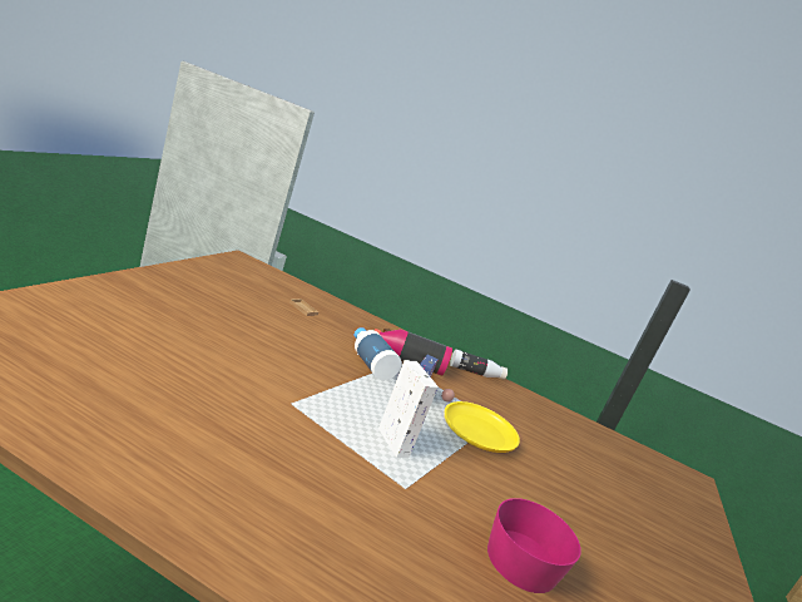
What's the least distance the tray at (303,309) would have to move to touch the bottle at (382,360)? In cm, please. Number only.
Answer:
15.0
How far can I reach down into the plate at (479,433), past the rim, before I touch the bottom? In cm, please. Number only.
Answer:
1.6
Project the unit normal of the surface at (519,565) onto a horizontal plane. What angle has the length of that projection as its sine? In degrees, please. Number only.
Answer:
81
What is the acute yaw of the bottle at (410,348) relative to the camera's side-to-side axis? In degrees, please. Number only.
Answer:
7
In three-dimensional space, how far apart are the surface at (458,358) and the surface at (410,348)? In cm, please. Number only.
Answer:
15.0
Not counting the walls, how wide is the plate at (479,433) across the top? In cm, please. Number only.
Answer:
15.1
